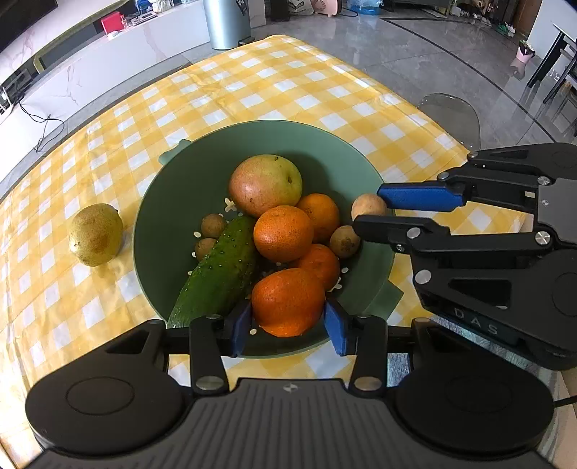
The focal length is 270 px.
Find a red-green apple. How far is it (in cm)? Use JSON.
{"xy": [265, 184], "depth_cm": 21.3}
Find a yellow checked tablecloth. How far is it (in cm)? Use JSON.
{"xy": [274, 83], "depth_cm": 37.4}
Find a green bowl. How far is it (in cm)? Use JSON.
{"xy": [173, 202], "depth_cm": 21.9}
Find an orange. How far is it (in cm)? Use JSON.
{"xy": [287, 301], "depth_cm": 13.4}
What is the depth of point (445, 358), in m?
0.06
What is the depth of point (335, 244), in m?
0.22
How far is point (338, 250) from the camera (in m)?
0.22
